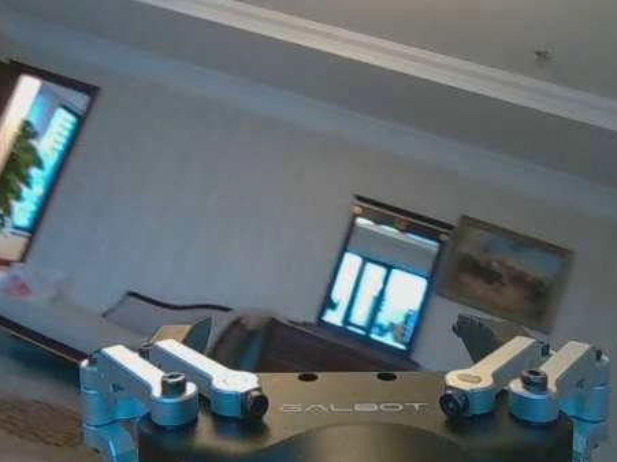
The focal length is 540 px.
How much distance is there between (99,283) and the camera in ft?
13.716

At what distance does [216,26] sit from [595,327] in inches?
130.39

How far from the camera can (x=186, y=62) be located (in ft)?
14.000

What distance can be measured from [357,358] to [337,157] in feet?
5.024

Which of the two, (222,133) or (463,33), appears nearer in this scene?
(463,33)

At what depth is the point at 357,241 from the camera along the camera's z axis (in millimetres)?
4057

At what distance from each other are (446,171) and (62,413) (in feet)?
9.840

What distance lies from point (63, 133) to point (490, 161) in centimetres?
365.0

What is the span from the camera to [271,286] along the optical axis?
159.34 inches

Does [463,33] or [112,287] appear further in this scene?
[112,287]

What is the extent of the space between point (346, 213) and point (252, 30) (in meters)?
1.495

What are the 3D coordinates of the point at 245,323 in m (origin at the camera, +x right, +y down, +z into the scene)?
(-0.387, 0.565, 3.353)

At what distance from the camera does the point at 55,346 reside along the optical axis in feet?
11.188

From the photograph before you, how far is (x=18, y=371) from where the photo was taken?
11.355 ft

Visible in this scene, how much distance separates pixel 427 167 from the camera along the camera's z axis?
4052 millimetres

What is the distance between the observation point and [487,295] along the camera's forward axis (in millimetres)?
3942

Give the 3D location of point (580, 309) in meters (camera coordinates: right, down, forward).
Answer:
(1.921, 0.553, 3.826)

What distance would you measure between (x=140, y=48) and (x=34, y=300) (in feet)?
6.959

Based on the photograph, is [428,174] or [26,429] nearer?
[26,429]

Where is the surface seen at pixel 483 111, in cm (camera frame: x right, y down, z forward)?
(110.3, -75.6, 336.3)

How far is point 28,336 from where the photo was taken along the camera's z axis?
11.316 feet
